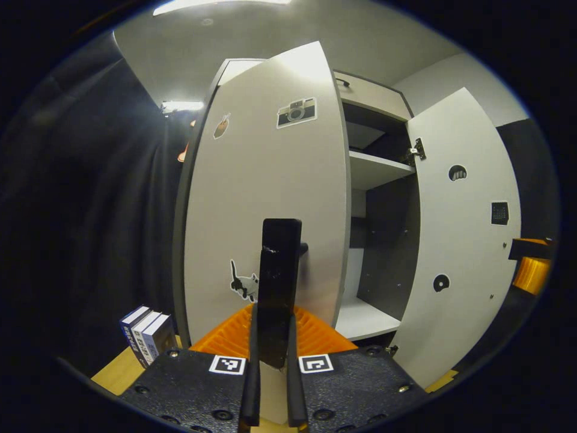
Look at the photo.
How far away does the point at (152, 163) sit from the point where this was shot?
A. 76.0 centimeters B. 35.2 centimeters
A
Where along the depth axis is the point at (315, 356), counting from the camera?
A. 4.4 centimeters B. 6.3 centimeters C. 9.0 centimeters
B
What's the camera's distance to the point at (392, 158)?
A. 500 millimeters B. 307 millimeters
A
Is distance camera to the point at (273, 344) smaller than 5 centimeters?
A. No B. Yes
A
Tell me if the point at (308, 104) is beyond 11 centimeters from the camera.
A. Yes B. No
A
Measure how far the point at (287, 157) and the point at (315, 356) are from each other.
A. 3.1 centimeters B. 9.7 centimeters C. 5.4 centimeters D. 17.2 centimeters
D
